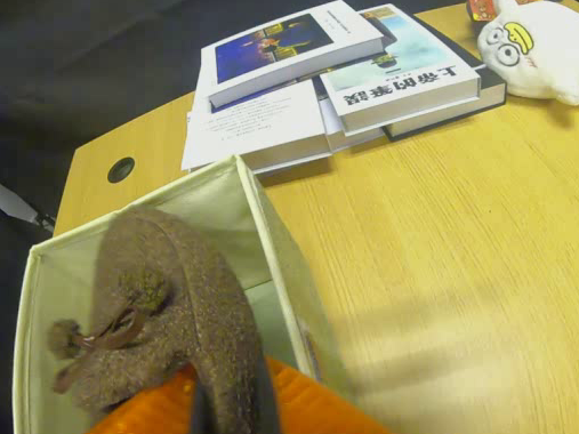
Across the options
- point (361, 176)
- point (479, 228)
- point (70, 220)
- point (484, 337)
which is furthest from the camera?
point (70, 220)

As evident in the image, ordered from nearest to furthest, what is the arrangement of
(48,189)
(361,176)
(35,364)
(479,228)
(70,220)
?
(35,364), (479,228), (361,176), (70,220), (48,189)

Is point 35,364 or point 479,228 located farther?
point 479,228

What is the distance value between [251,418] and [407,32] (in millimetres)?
501

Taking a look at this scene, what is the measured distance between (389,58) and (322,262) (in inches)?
10.96

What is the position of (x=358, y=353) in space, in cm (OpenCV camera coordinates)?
(6.1, 12.9, 29.1)

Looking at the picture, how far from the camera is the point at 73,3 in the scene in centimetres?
47.3

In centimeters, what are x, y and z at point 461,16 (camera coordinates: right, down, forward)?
(32.2, -39.6, 51.9)

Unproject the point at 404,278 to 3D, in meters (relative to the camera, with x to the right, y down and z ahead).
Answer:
(0.104, 0.061, 0.318)

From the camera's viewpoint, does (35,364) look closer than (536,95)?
Yes

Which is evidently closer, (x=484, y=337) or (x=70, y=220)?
(x=484, y=337)

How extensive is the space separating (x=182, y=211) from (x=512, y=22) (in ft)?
1.462

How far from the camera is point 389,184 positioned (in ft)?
1.238

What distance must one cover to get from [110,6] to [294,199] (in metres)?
0.517

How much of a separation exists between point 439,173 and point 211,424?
348 millimetres

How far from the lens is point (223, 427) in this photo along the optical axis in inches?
3.78

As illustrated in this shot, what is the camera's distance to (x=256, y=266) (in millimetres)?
315

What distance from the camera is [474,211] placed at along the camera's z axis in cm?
33.1

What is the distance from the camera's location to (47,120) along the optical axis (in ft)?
2.129

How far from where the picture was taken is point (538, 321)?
0.839ft

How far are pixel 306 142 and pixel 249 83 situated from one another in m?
0.125

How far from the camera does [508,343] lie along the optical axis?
0.256 meters

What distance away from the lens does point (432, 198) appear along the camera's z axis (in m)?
0.354
